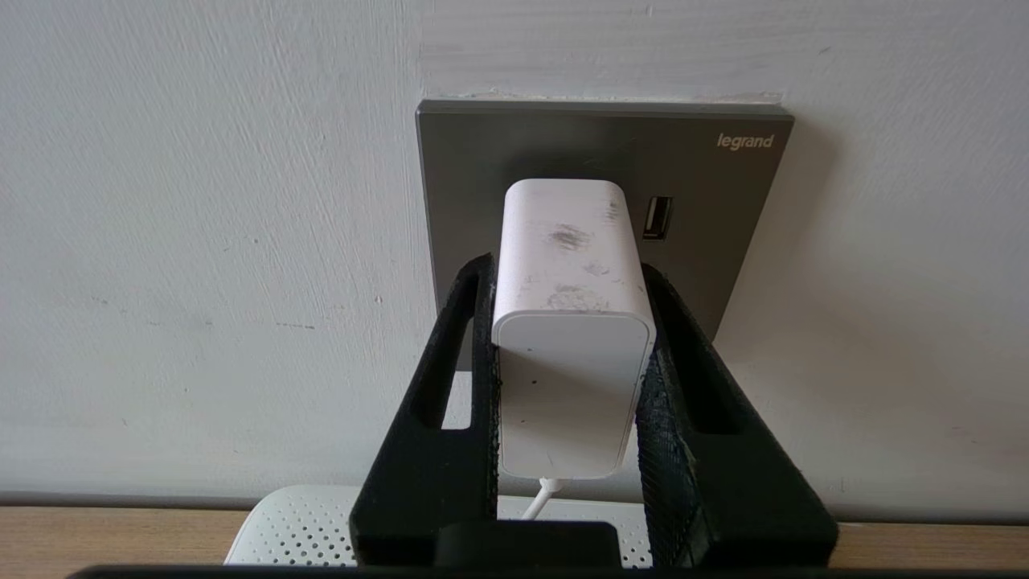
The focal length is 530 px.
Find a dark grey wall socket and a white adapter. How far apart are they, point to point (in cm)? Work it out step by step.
Dark grey wall socket: pixel (723, 209), depth ≈ 13.1 cm
White adapter: pixel (573, 338), depth ≈ 9.8 cm
Difference across the image ≈ 5.1 cm
Depth difference = 13.1 − 9.8 = 3.3 cm
Straight-line distance = √(difference across the image² + depth difference²) = √(5.1² + 3.3²) = 6.1 cm
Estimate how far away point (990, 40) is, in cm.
11.3
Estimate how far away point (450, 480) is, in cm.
7.3
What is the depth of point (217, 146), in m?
0.132
